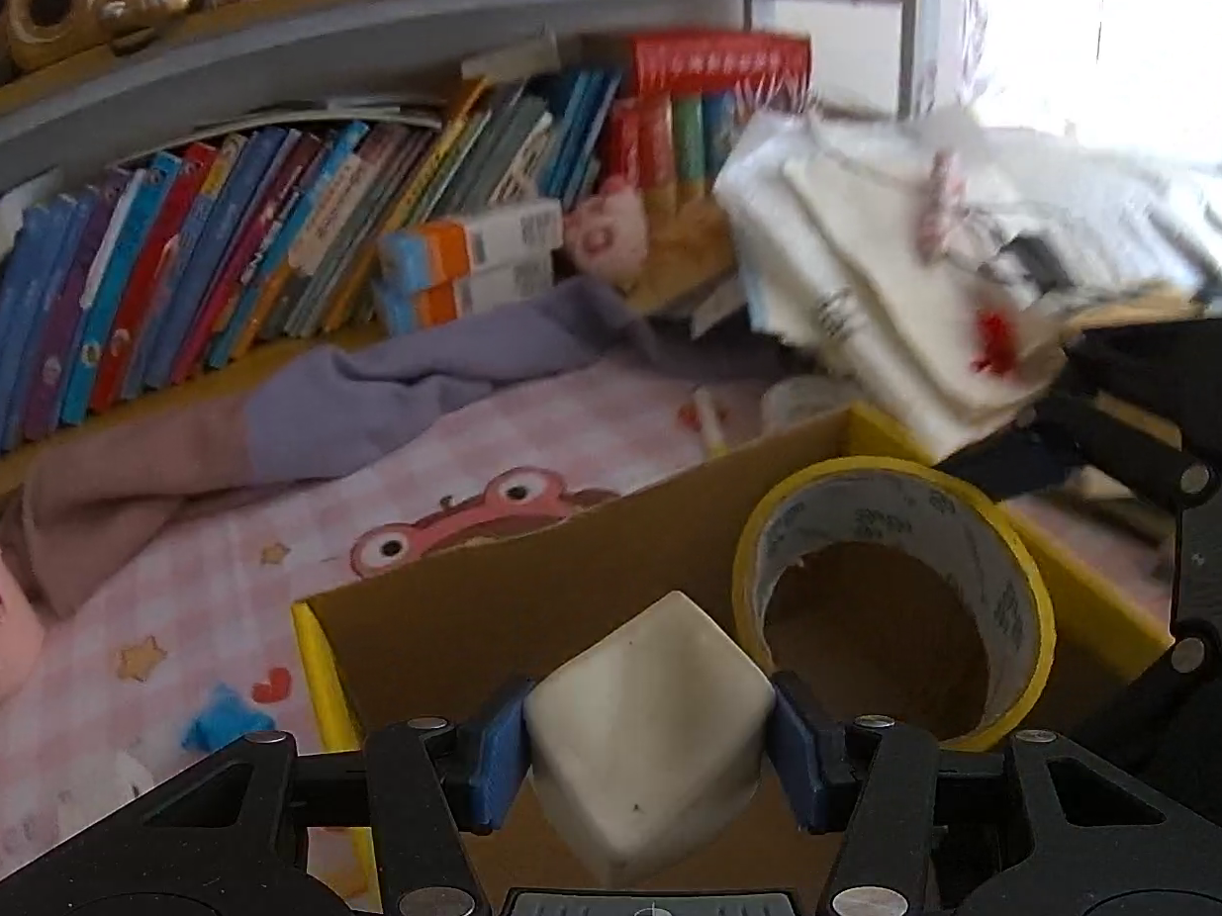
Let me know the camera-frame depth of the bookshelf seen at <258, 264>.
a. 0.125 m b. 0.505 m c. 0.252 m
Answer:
b
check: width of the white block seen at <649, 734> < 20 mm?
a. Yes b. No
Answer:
b
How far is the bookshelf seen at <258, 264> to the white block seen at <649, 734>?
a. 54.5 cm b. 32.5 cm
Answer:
a
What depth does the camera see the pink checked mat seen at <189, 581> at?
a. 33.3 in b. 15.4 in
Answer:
b
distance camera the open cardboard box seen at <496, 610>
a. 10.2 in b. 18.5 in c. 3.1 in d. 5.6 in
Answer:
a
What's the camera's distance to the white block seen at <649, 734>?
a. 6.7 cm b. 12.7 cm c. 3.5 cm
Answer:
b
